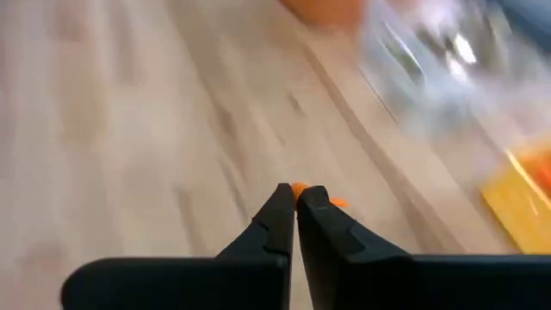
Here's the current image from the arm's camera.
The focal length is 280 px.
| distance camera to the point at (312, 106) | 11 in |
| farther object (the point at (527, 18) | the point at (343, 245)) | the point at (527, 18) |
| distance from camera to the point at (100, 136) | 10 in |
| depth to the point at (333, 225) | 3 in |
